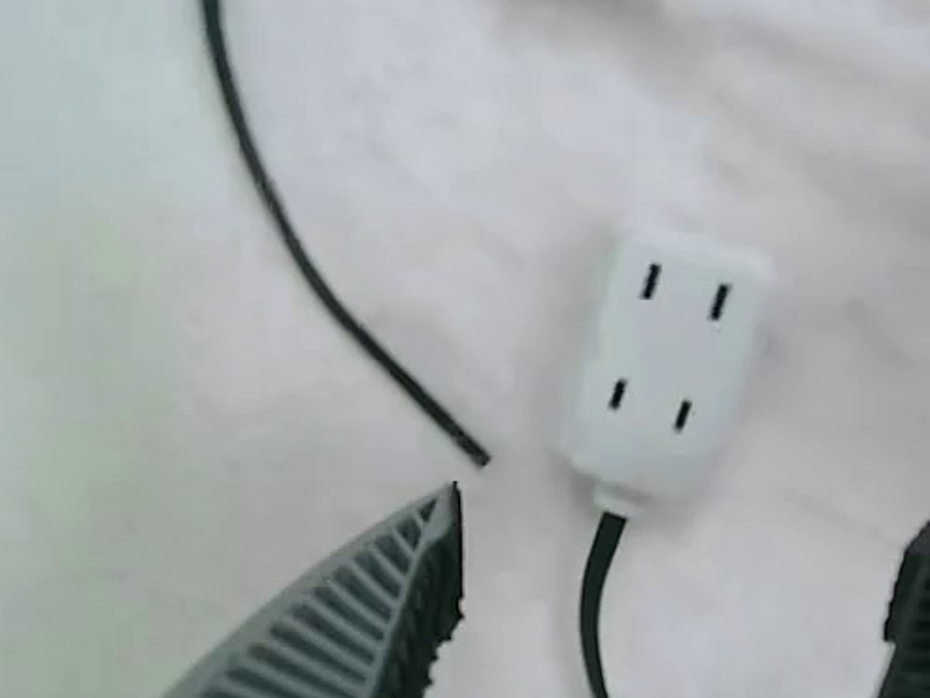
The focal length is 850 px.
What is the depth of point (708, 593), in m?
0.17
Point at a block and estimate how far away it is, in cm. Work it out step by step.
Pixel: (666, 363)
Opposite edges: (585, 349), (738, 402)
Apparent size = √((738 - 585)² + (402 - 349)²) = 162 px
Actual size ≈ 3.1 cm
Depth = focal length × actual size / apparent size = 850 × 3.1 / 162 = 16.3 cm
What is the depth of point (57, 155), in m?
0.19
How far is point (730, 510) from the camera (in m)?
0.17
